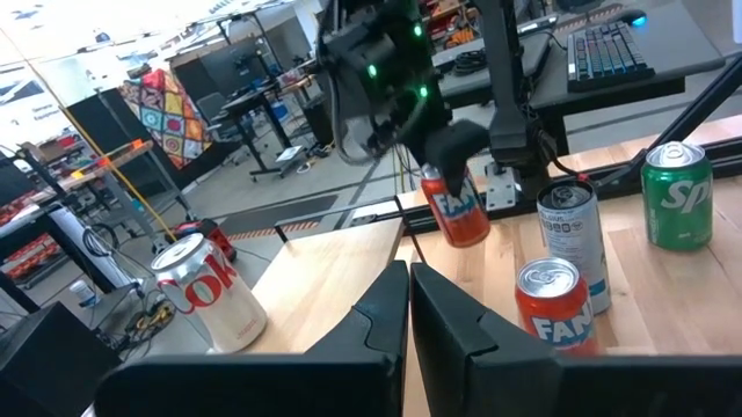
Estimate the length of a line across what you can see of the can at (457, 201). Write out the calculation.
True size: about 6.3 cm
Edge pixels: (432, 212), (477, 193)
Size in pixels = sqrt((477 - 432)^2 + (212 - 193)^2) = 49 px
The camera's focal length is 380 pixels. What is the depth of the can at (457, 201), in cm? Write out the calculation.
Distance = focal length * true size / size in pixels = 380 * 6.3 / 49 = 48.9 cm
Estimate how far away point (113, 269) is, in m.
2.958
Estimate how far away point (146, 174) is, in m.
4.183
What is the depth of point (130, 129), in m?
4.769
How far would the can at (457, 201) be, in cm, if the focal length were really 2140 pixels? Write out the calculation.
Distance = focal length * true size / size in pixels = 2140 * 6.3 / 49 = 275.1 cm
